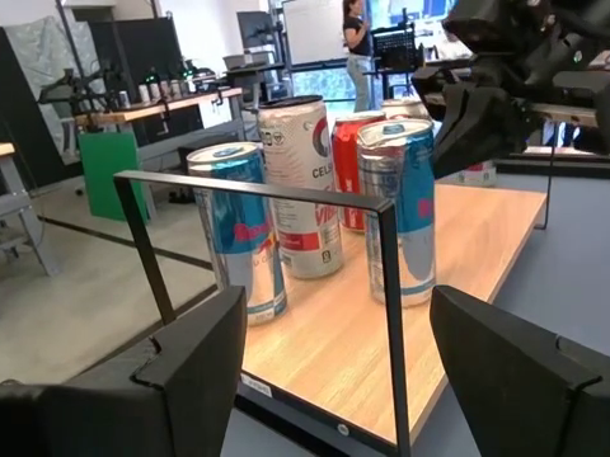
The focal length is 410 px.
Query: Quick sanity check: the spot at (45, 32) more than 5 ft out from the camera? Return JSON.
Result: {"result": true}
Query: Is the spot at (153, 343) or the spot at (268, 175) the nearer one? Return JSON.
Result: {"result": "spot at (153, 343)"}
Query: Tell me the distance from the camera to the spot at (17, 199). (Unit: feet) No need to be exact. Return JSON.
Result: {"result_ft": 8}
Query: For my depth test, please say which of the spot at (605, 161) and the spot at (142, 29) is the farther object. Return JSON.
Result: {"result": "spot at (142, 29)"}
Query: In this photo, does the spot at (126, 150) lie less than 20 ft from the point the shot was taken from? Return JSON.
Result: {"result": true}
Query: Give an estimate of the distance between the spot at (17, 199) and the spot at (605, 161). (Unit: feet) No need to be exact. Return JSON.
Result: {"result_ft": 9}
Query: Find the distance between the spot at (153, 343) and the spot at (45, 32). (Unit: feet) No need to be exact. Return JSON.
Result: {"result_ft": 14}
